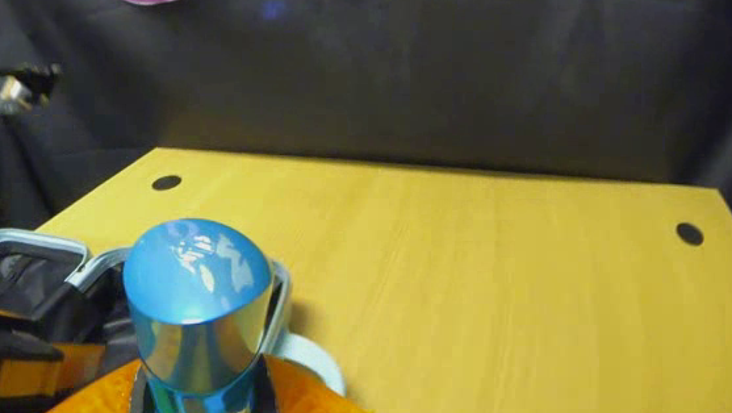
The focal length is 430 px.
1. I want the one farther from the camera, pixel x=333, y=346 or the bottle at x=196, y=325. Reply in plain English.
The farther one is pixel x=333, y=346.
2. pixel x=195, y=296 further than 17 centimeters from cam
Nope
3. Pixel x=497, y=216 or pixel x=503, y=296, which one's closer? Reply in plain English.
Going with pixel x=503, y=296.
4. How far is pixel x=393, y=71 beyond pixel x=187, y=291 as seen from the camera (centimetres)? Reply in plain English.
It's 51.2 centimeters farther away.
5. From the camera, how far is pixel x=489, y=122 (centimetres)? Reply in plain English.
Around 62.4 centimeters.
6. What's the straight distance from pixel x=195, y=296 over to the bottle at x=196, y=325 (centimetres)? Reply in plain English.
About 0.7 centimeters apart.
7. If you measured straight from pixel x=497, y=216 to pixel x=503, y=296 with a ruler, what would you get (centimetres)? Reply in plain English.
Straight line: 16.0 centimeters.
